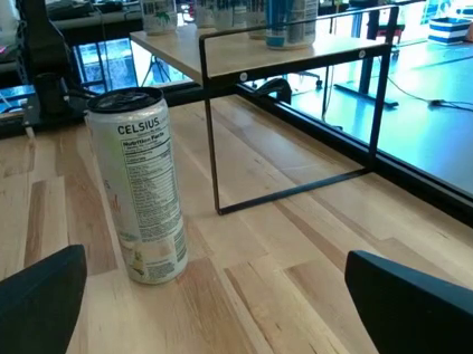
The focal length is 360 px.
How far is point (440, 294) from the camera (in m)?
0.078
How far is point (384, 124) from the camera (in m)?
2.696
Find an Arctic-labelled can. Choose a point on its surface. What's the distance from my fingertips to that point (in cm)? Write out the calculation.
Where the fingertips would meet: at (225, 264), depth ≈ 10.9 cm
Arctic-labelled can: at (128, 117), depth ≈ 23.4 cm
Forward = object depth - fingertip depth = 23.4 - 10.9 = 12.5 cm
Right of the fingertips ≈ -5.0 cm
Down from the fingertips ≈ -7.3 cm
Total distance = √(forward² + right² + down²) = √(12.5² + (-5.0)² + (-7.3)²) = 15.3 cm
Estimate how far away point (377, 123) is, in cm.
41.0
